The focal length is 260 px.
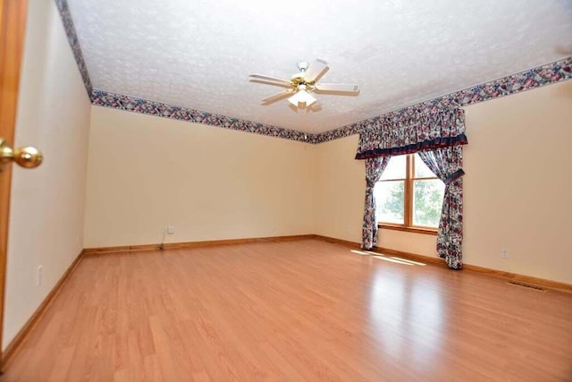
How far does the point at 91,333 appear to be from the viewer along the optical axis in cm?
183

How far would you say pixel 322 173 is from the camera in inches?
255

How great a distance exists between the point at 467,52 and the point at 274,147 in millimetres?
3893

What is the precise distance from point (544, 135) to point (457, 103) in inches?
45.3

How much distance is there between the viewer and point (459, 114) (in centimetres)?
386

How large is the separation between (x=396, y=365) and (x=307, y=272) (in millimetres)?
1976

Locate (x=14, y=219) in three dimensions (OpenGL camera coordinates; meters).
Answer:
(-1.59, -0.17, -1.54)

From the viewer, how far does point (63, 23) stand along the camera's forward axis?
7.60 feet

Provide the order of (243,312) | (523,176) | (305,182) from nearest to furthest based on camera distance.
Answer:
1. (243,312)
2. (523,176)
3. (305,182)

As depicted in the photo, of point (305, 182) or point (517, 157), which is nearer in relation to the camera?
point (517, 157)

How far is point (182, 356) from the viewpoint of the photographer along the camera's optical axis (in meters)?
1.61

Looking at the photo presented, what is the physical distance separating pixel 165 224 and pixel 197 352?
3480mm

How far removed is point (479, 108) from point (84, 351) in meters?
5.00

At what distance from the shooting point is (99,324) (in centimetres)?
197

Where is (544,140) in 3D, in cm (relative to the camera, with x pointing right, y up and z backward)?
(311, 60, -315)

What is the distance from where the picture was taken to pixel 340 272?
3.54 m

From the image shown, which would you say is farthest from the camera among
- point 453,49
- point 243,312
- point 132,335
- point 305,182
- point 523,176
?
point 305,182

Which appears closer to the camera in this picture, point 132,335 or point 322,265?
point 132,335

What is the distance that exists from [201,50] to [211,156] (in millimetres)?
2491

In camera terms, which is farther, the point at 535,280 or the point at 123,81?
the point at 123,81

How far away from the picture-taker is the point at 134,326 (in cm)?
194

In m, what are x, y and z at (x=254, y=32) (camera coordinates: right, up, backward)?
(-0.31, 1.57, -2.60)

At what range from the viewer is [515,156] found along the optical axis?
3389mm
